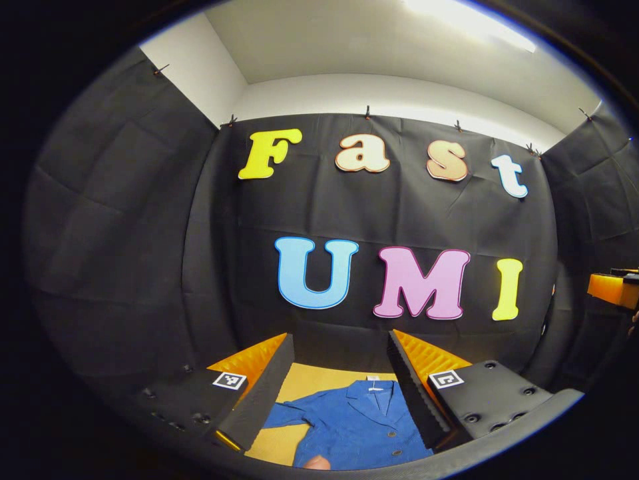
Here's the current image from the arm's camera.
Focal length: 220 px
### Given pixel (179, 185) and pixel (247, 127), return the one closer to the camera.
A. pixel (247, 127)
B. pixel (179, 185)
B. pixel (179, 185)

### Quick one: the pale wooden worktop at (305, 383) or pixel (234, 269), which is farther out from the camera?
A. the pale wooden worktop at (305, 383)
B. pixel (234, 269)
B. pixel (234, 269)

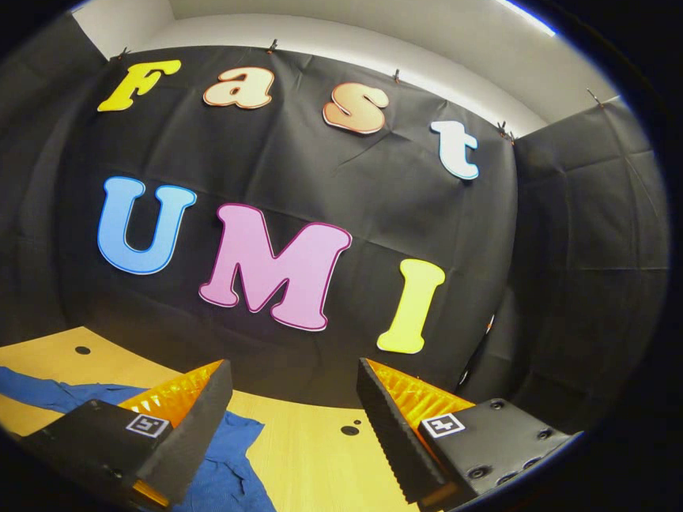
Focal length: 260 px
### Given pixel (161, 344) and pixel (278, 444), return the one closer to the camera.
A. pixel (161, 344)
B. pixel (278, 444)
B. pixel (278, 444)

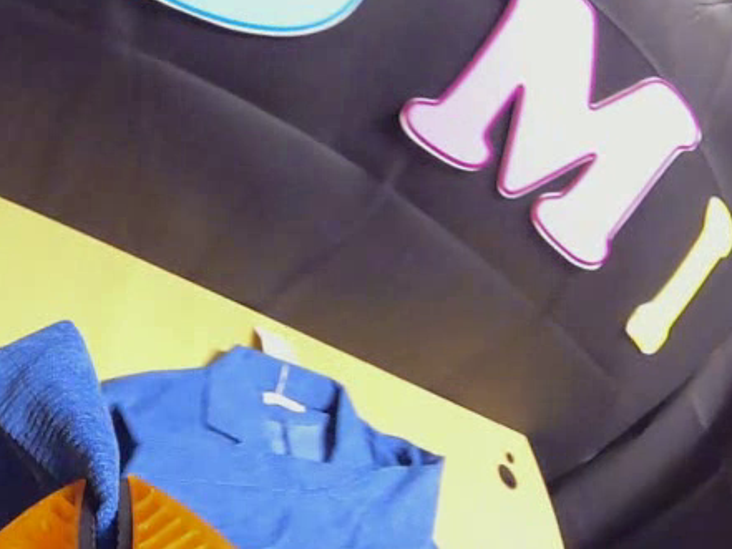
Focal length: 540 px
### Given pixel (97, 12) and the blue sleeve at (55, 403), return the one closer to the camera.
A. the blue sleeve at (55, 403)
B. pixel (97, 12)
A. the blue sleeve at (55, 403)

